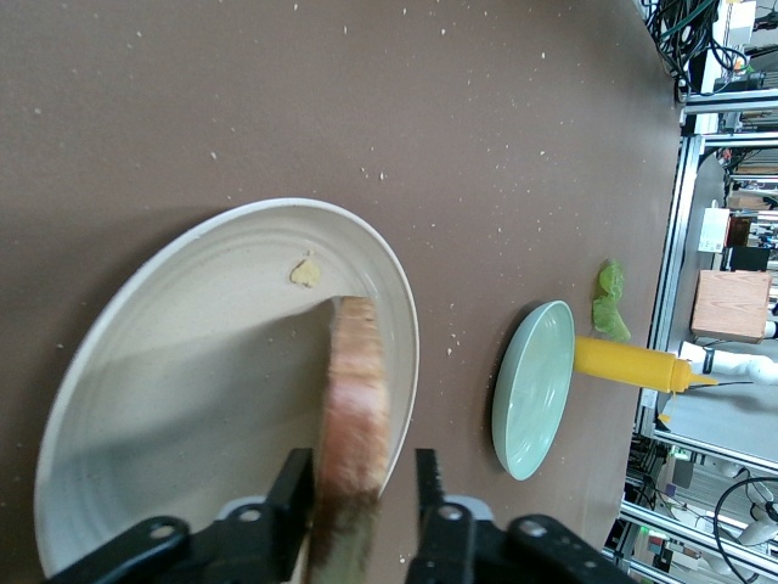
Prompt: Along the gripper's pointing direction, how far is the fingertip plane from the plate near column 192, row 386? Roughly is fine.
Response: Along the gripper's pointing direction, the plate near column 192, row 386 lies ahead of the fingertips by 3 cm.

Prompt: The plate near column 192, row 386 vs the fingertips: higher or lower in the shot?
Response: The plate near column 192, row 386 is higher in the shot.

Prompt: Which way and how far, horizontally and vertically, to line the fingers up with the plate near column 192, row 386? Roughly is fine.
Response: Depth aside, aligning with the plate near column 192, row 386 needs a move of 7 cm left and 2 cm up.

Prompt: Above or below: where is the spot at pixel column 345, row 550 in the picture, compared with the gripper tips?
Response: The spot at pixel column 345, row 550 appears below the gripper tips in the picture.

